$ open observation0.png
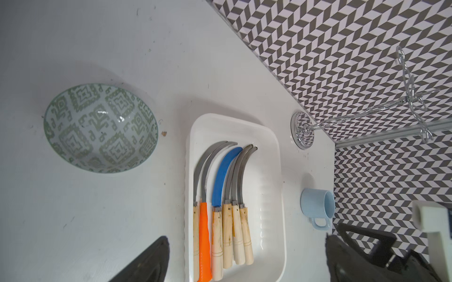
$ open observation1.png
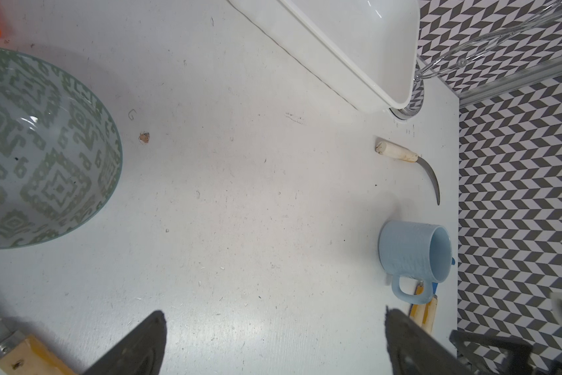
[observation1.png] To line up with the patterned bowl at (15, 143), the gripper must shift left.
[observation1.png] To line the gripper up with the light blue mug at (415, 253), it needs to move 26 centimeters to the right.
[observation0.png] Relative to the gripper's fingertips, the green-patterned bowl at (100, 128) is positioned 22 centimeters to the left, 0 centimeters up and 18 centimeters forward.
